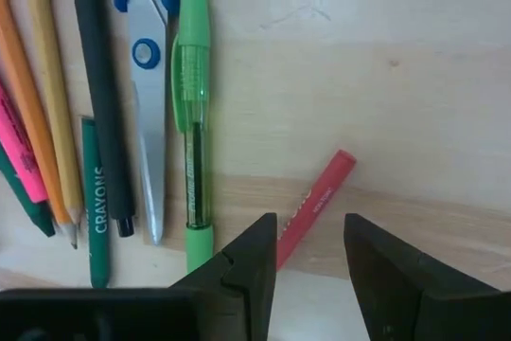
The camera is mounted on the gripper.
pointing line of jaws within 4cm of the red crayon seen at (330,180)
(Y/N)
Y
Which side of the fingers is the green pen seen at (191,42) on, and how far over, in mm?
43mm left
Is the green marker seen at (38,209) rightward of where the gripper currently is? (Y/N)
N
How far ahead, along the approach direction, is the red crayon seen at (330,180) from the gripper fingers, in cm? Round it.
1cm
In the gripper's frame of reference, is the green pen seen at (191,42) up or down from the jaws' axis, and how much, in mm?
61mm up
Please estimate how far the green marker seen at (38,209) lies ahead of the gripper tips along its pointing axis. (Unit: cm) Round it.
4cm
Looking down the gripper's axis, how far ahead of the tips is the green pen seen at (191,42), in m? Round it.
0.02m
